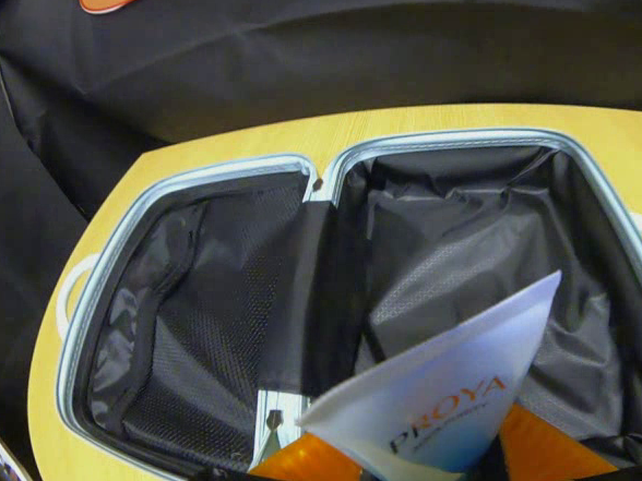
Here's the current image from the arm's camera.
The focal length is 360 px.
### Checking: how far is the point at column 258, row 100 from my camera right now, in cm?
47.4 cm

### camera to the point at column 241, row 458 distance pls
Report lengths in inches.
6.4 in

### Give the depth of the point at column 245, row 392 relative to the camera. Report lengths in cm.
20.1 cm

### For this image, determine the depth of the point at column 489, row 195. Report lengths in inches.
11.3 in

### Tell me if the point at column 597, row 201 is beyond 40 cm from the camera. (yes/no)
No

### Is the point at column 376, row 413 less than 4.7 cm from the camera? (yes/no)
No

